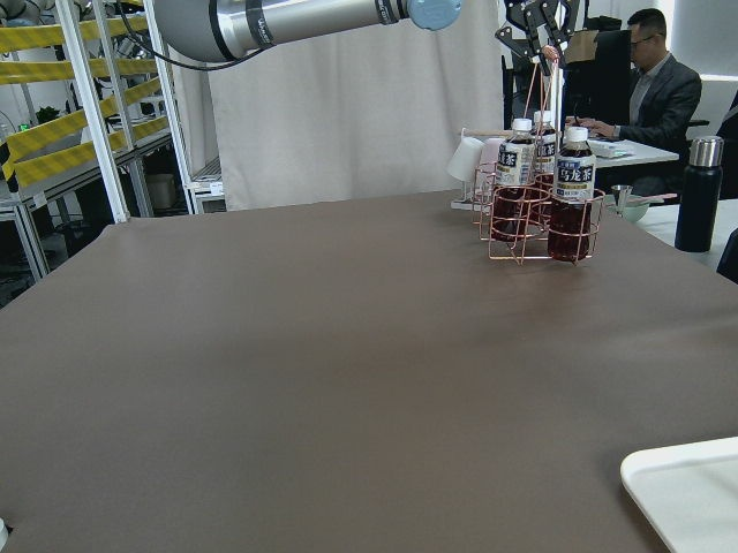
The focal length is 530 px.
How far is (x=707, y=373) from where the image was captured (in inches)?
23.33

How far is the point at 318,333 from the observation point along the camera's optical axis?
75.8 cm

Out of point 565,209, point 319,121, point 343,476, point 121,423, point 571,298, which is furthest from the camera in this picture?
point 319,121

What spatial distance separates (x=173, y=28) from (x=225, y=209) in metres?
1.372

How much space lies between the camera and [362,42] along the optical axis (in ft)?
6.087

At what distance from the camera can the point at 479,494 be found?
46.2cm

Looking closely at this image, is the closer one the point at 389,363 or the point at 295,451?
the point at 295,451

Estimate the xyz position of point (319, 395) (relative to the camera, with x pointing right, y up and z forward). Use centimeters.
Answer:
(-5.8, -14.0, 61.8)

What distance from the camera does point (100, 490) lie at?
0.504m

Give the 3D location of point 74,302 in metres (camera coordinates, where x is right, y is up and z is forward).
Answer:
(-0.524, -0.049, 0.943)

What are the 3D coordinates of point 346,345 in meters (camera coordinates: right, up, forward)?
(-0.032, -0.095, 0.720)

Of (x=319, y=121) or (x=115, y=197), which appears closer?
(x=115, y=197)

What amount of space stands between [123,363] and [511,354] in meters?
0.514

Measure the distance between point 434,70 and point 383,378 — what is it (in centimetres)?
153.4

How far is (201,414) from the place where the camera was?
1.981 feet

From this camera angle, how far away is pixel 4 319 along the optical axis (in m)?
0.895

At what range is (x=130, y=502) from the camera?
0.487 meters

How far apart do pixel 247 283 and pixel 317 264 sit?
13.8 centimetres

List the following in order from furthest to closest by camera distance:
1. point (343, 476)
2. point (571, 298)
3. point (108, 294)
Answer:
point (108, 294) → point (571, 298) → point (343, 476)

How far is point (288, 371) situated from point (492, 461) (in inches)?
11.11

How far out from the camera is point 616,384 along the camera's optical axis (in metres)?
0.591

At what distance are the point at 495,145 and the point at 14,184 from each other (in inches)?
72.15

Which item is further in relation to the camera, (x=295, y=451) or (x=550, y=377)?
(x=550, y=377)
